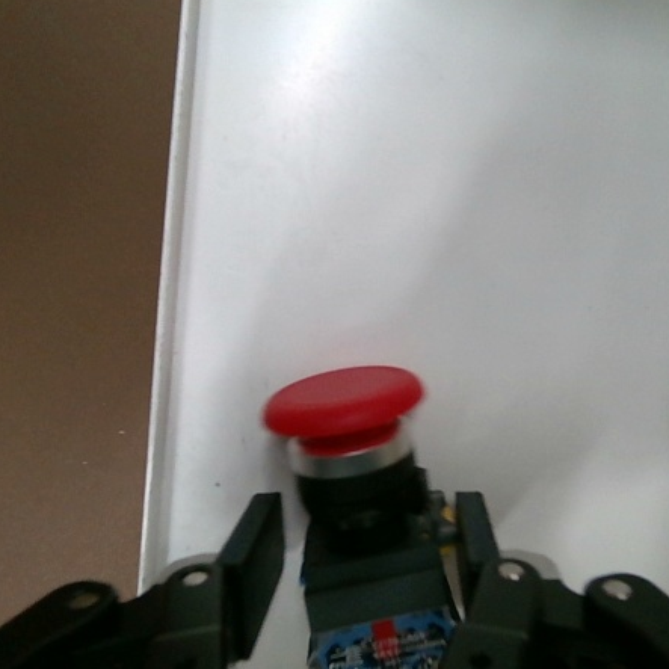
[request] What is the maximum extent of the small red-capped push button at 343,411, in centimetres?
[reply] 3.9 centimetres, roughly.
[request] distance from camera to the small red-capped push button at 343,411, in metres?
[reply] The camera is 0.140 metres from the small red-capped push button at 343,411.
